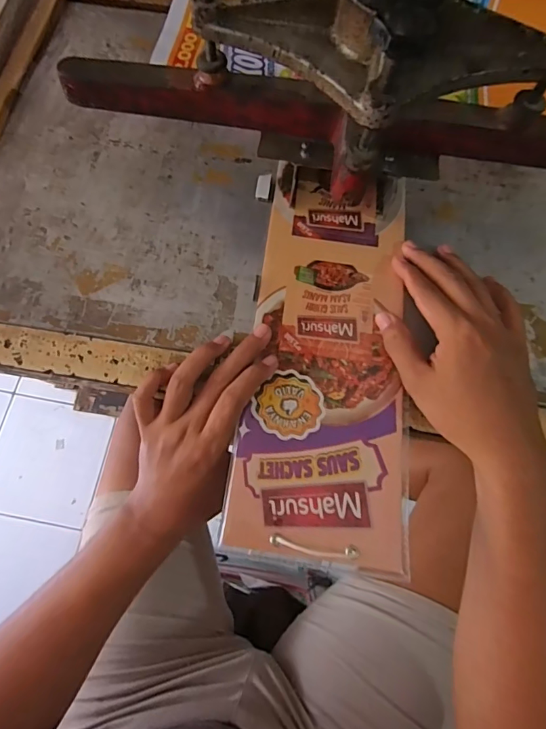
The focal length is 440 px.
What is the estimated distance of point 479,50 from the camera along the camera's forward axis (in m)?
0.278

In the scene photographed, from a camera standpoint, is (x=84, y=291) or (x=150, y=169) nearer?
(x=84, y=291)

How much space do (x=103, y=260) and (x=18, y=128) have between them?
185 millimetres

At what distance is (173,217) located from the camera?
391mm

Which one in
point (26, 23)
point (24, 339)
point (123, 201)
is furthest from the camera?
point (26, 23)

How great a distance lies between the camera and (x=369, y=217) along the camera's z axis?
1.308 feet

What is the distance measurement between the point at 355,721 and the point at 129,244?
0.500 metres

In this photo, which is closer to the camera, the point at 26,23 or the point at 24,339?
the point at 24,339

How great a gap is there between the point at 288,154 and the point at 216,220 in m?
0.087

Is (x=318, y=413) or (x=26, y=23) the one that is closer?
(x=318, y=413)

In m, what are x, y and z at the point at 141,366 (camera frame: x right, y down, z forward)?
(-0.108, 0.000, 0.351)

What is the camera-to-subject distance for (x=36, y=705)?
363mm

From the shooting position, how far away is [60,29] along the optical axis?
451 mm

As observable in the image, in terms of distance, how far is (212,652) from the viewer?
0.494m

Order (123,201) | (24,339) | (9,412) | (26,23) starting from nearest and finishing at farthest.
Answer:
1. (24,339)
2. (123,201)
3. (26,23)
4. (9,412)

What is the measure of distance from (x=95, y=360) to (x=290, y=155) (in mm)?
241

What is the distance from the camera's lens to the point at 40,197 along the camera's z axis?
388 millimetres

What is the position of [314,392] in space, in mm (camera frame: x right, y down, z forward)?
(31, 20, 347)

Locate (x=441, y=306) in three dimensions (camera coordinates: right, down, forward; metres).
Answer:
(0.126, -0.045, 0.334)

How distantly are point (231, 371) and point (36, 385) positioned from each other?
112.2 centimetres

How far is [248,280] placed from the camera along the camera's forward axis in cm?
37.4

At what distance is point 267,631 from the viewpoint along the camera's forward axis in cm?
59.9

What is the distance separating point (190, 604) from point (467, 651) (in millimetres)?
289
